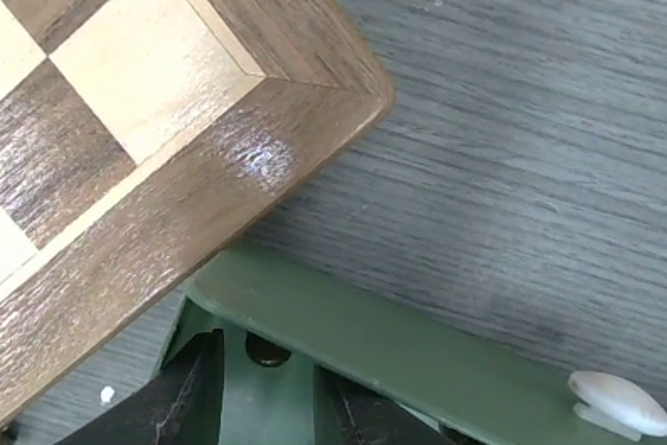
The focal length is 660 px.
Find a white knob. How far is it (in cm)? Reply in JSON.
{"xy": [620, 407], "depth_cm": 13.6}
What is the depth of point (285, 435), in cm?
17.9
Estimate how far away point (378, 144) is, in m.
0.164
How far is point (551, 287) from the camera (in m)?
0.169
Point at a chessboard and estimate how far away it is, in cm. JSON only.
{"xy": [26, 90], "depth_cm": 14.2}
